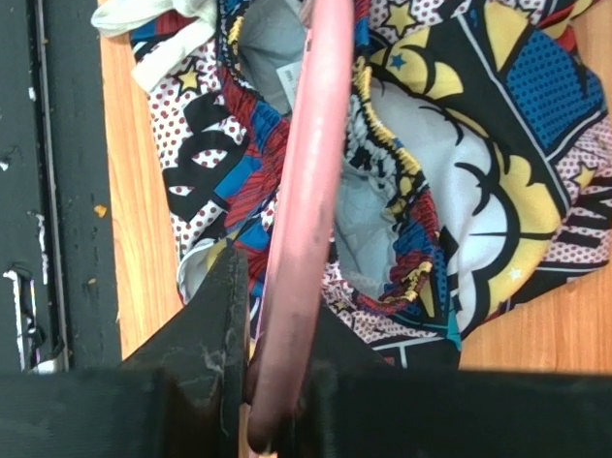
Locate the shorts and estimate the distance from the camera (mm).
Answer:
[475,72], 294 mm

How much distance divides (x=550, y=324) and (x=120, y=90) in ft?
0.92

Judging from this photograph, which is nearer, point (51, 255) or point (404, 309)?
point (404, 309)

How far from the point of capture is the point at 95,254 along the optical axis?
363 mm

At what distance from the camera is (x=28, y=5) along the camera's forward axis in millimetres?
339

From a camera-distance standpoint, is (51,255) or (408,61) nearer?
(408,61)

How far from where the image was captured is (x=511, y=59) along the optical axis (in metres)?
0.30

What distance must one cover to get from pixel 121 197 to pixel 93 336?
0.09m

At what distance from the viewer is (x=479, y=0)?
0.29 metres

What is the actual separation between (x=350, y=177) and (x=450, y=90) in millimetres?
65

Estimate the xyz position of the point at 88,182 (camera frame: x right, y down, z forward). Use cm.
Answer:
(-12.7, -2.7, 35.6)

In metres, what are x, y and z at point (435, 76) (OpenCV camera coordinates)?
(0.062, -0.073, 0.300)

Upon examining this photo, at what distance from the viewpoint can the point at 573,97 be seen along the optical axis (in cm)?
32.0

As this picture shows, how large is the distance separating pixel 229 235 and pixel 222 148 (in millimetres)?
49

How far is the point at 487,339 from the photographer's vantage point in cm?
36.8

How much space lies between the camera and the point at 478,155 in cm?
32.1

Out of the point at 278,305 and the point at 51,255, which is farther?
the point at 51,255

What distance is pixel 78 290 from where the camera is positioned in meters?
0.36
